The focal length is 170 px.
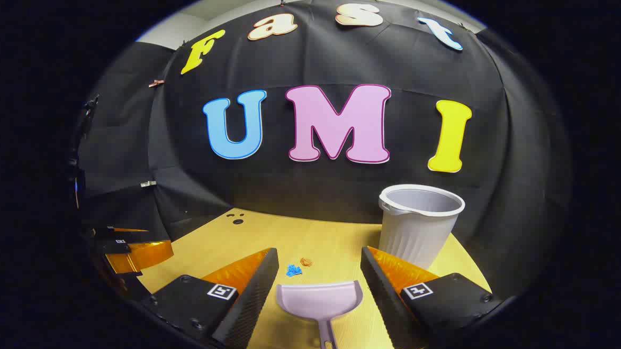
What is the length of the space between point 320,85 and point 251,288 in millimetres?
642

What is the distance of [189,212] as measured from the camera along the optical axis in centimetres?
78.0

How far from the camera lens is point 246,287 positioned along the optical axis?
0.245 ft

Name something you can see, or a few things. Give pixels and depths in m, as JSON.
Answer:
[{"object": "pale pink dustpan", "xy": [320, 302], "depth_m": 0.291}, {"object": "white ribbed garbage bin", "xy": [419, 224], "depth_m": 0.282}]

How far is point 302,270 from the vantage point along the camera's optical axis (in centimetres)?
42.7

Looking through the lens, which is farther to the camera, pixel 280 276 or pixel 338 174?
pixel 338 174

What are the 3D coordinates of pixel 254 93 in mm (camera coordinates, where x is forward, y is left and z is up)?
(597, 234, 375)

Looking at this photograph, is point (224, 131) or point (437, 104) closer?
point (437, 104)

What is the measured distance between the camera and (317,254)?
1.662 ft

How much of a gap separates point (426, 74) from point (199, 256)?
110.7 centimetres

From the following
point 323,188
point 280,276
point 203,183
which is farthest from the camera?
point 203,183

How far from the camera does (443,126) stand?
1.474 ft

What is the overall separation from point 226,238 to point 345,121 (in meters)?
0.684

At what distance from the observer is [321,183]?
26.14 inches

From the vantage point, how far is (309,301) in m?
0.295

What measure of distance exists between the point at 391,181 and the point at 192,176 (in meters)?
1.014

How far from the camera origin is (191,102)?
2.275 feet

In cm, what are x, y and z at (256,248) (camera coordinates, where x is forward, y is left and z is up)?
(53.2, 19.7, -30.0)
